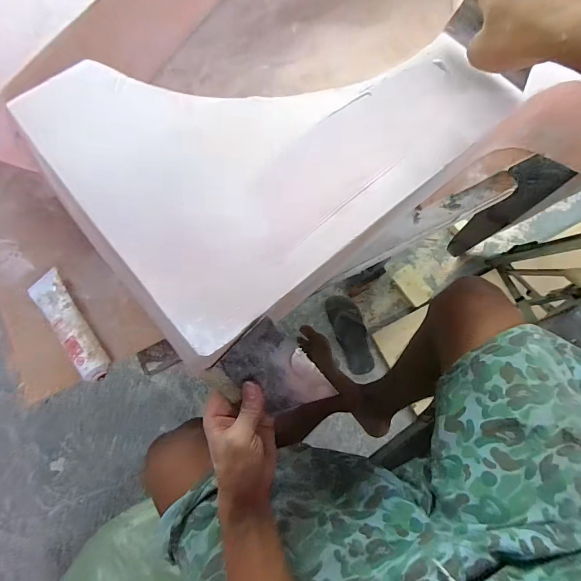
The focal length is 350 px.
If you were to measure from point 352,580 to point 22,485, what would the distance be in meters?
1.213

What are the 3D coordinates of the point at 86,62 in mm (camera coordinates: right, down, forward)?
(-232, -259, 398)

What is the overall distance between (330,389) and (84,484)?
1.149 m

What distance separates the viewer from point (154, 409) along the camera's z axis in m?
1.171

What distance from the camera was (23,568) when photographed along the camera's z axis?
1.063 metres

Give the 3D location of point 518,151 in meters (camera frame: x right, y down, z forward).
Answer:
(0.352, -0.214, 0.541)

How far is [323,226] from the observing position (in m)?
0.362

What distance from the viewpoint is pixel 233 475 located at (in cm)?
33.5

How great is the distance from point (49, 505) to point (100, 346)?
1.019m

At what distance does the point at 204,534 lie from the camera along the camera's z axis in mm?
403

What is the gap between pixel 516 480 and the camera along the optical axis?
0.388m

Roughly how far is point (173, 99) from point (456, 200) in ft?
1.368

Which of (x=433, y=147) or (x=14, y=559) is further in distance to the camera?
(x=14, y=559)

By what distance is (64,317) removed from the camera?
44.2 centimetres

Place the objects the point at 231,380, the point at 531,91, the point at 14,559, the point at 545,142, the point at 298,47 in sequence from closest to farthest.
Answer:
the point at 231,380, the point at 531,91, the point at 545,142, the point at 298,47, the point at 14,559

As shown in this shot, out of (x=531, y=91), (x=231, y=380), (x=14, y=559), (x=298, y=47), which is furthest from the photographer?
(x=14, y=559)

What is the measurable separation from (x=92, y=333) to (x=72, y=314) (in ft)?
0.114

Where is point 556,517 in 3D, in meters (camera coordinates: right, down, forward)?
(0.275, 0.234, 0.362)

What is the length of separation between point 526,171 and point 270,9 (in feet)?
2.178

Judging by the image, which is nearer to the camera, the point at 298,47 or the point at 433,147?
the point at 433,147

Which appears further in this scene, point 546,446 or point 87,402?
point 87,402

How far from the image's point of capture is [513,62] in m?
0.288

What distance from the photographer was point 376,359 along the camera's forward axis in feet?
3.931
